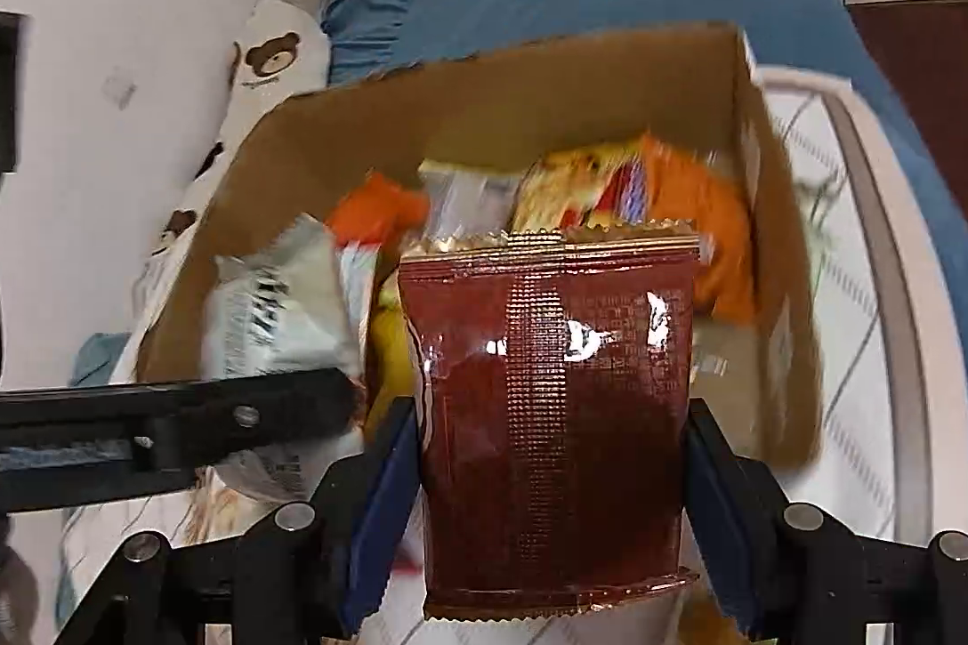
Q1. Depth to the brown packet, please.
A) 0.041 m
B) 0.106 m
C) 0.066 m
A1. B

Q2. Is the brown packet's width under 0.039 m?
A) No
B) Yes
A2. A

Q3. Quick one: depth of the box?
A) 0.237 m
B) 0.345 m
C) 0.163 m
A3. B

